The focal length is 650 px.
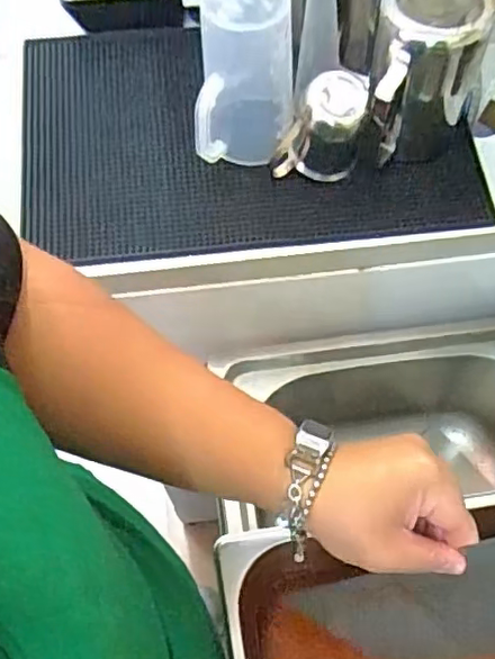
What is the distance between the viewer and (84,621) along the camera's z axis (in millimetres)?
196

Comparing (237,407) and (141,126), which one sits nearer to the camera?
(237,407)

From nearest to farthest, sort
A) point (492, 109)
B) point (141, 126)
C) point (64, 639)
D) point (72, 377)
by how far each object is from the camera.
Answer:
point (64, 639)
point (72, 377)
point (492, 109)
point (141, 126)

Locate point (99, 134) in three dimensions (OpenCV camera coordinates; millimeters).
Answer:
(-173, -220, 858)

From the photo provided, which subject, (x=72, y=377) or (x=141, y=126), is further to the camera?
(x=141, y=126)

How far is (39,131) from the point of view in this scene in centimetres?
86.7

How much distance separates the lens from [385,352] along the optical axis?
71.5cm

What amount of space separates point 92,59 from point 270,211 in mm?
254

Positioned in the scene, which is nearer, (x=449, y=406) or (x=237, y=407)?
(x=237, y=407)

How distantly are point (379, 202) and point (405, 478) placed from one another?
526 millimetres

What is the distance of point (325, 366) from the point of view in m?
0.723

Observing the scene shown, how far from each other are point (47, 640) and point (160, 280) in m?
0.491

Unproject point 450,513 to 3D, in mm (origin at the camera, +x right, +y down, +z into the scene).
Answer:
(111, 101, 338)

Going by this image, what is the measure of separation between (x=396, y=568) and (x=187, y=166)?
0.627 meters

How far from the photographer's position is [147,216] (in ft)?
2.942

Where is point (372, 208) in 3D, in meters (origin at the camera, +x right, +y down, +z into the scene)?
(0.151, -0.133, 0.811)

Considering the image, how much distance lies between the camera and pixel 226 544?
1.546ft

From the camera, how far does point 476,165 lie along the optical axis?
29.04 inches

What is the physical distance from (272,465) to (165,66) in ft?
1.964

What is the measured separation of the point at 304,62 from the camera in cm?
70.8

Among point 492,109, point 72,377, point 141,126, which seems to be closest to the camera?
point 72,377

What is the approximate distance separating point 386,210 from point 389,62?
8.15 inches

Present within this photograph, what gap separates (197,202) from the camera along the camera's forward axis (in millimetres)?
880
